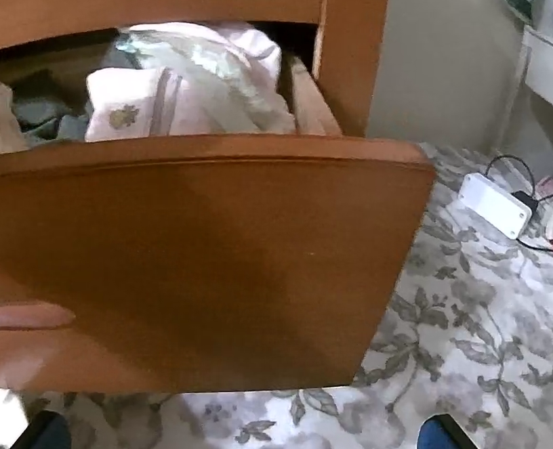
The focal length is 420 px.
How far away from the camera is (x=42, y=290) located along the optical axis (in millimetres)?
153

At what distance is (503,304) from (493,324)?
0.04m

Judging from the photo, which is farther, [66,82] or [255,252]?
[66,82]

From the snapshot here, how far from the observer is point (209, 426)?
315mm

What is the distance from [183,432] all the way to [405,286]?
0.955 ft

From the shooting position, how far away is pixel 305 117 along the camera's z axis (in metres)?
0.27

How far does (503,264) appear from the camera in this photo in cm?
51.0

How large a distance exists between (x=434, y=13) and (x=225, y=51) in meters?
0.54

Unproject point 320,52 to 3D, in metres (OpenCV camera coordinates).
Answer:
(0.035, -0.133, 0.299)

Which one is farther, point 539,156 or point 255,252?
point 539,156

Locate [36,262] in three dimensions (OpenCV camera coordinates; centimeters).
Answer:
(-9.3, 1.2, 14.3)

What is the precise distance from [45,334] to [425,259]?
17.47 inches

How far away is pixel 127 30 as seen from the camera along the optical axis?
280 millimetres

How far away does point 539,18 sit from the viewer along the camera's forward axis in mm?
563

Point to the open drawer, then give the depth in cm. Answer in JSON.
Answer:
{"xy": [112, 263], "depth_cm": 14.9}

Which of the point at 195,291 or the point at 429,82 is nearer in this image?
the point at 195,291

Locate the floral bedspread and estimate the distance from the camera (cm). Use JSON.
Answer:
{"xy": [369, 425], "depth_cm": 32.7}

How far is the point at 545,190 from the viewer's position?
695mm

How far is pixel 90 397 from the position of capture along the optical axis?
32.0 centimetres
